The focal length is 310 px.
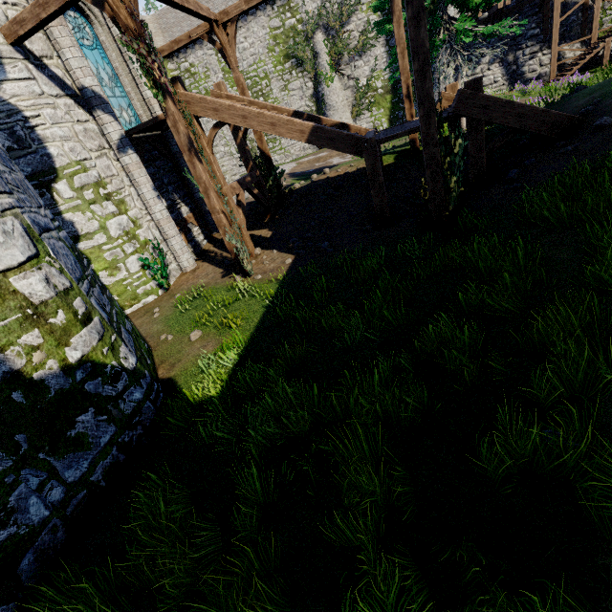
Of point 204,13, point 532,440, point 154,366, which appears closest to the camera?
point 532,440

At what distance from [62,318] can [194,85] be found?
3755 centimetres

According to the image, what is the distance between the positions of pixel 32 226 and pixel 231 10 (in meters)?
11.8

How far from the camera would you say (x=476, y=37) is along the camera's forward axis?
11.9m

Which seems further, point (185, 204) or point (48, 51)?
point (185, 204)

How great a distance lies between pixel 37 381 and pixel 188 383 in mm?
2422

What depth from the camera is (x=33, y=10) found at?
736 cm

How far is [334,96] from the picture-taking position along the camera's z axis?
29500 millimetres

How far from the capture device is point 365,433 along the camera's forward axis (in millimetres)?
3799

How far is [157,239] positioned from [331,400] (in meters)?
9.54

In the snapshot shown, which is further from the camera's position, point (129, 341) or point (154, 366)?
point (154, 366)

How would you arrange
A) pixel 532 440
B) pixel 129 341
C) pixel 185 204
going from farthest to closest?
pixel 185 204, pixel 129 341, pixel 532 440

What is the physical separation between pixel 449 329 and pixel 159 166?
494 inches

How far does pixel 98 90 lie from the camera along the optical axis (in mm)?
9492

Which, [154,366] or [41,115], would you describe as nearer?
[154,366]

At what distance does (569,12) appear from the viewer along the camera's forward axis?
21.0 m

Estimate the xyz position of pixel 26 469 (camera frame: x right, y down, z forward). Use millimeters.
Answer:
(-3362, 1971, 3678)

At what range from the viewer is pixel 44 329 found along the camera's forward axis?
4082mm

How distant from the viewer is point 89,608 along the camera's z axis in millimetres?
3090

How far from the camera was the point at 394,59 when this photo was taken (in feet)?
43.8

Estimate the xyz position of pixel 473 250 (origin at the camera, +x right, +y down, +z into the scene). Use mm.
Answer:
(3428, -1143, 6250)

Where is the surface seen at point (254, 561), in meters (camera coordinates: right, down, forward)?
(-0.48, 2.38, 2.84)

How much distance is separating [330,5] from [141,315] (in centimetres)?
3207
